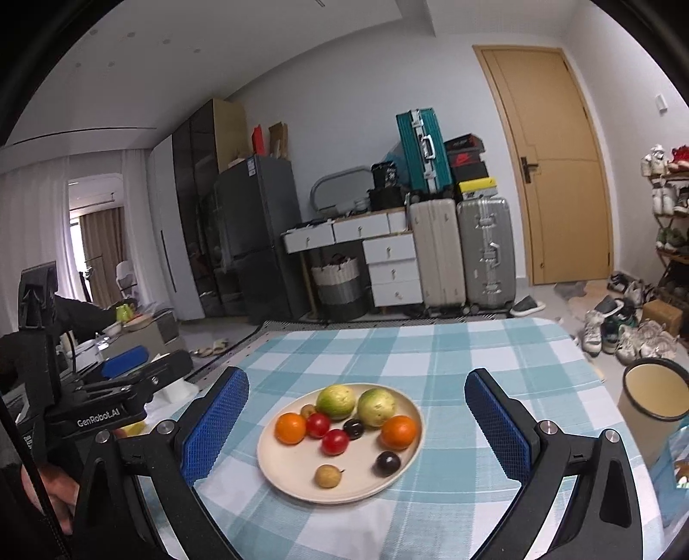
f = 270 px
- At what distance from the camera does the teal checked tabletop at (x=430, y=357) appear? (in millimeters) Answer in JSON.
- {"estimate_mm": 444}
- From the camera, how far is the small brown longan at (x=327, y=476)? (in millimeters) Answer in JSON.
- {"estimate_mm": 216}
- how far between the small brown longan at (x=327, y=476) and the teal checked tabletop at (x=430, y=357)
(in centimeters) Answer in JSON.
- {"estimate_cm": 28.6}
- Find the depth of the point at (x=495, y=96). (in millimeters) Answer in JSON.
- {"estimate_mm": 1438}
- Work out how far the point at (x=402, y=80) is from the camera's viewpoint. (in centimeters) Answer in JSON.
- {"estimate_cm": 165.2}
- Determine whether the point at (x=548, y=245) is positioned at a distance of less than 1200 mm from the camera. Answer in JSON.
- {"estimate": false}
